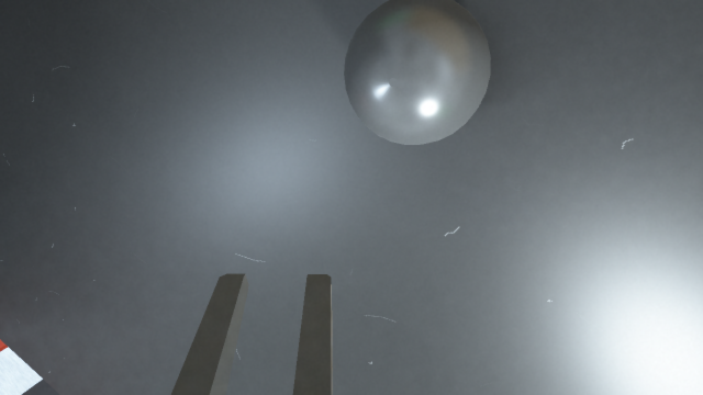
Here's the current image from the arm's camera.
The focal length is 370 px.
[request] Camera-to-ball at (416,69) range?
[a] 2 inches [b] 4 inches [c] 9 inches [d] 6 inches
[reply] [d] 6 inches
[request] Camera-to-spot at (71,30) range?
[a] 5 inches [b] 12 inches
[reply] [b] 12 inches
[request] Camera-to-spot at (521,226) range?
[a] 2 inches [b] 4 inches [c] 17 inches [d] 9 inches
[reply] [d] 9 inches
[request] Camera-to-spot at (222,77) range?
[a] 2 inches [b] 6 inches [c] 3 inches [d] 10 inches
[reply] [d] 10 inches
